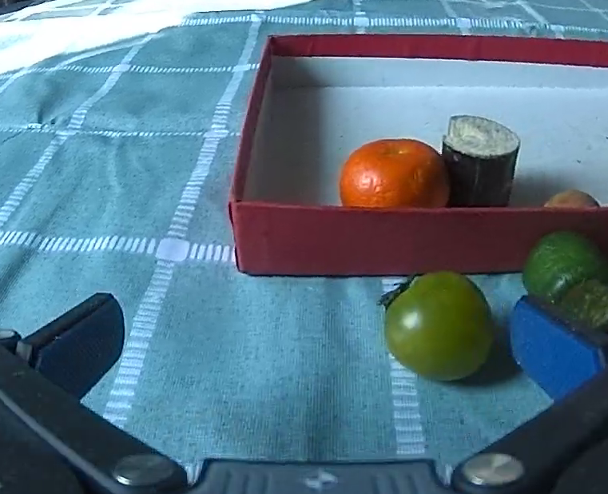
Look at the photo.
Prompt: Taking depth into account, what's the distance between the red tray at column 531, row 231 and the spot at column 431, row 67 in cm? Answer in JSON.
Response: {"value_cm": 18.5}

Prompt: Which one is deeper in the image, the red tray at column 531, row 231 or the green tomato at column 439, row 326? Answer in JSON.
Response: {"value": "red tray"}

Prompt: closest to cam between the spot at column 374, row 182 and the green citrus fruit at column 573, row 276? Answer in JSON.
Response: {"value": "green citrus fruit at column 573, row 276"}

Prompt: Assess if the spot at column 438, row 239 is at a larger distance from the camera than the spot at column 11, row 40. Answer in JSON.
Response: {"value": false}

